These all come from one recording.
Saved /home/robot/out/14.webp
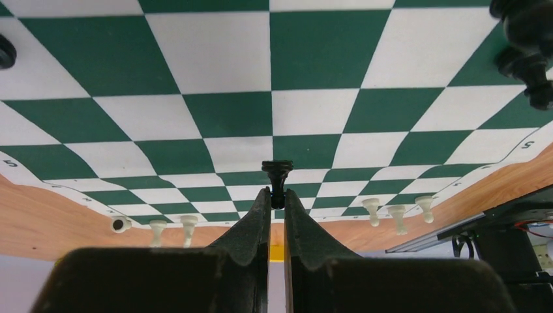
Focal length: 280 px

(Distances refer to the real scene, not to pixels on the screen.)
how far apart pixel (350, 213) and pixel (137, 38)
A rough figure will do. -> The straight-line distance between pixel (350, 213) and pixel (137, 38) is 27 centimeters.
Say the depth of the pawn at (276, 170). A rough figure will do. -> The distance between the lens and the pawn at (276, 170) is 14 centimeters.
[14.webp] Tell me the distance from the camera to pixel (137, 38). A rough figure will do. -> The estimated depth of pixel (137, 38) from the camera is 9 centimeters.
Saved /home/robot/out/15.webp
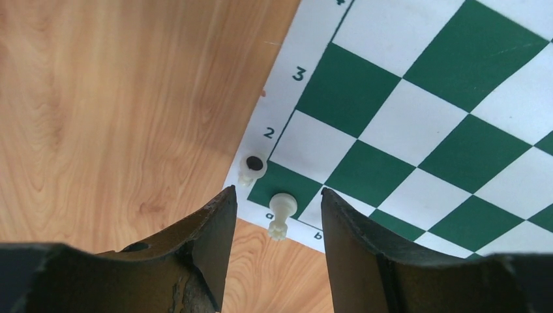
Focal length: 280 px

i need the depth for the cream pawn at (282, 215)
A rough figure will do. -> From the lens, the cream pawn at (282, 215) is about 18 centimeters away.
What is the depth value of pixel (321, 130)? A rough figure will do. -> Pixel (321, 130) sits 15 centimeters from the camera.
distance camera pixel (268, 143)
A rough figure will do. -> The camera is separated from pixel (268, 143) by 16 centimeters.
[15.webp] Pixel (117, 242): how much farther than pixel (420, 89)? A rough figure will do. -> Pixel (117, 242) is farther from the camera than pixel (420, 89) by 12 centimeters.
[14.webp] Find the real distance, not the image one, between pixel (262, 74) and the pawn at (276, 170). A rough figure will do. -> A string stretched from pixel (262, 74) to the pawn at (276, 170) would measure 5 centimeters.
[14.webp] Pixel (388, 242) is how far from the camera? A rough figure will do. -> The range from the camera to pixel (388, 242) is 53 centimeters.
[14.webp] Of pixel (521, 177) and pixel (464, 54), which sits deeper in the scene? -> Of the pair pixel (521, 177) and pixel (464, 54), the one farther out is pixel (521, 177).
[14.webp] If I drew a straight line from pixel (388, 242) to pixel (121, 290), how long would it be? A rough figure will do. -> The vector from pixel (388, 242) to pixel (121, 290) has a length of 57 centimeters.
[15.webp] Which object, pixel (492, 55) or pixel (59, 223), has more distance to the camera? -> Seen from the camera, of pixel (492, 55) and pixel (59, 223) the further one is pixel (59, 223).
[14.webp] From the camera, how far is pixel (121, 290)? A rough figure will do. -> Along the camera's viewing axis, pixel (121, 290) is 3 centimeters out.
